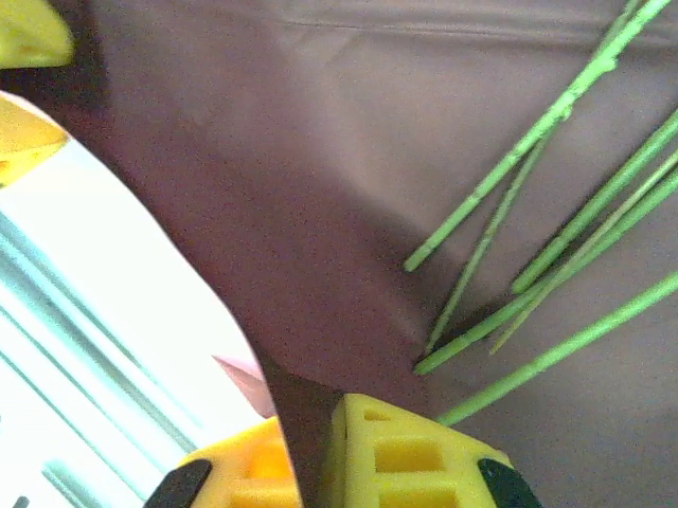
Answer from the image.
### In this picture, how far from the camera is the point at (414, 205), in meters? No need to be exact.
approx. 0.19m

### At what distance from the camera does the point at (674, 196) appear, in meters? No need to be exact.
approx. 0.16m

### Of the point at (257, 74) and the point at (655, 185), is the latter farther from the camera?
no

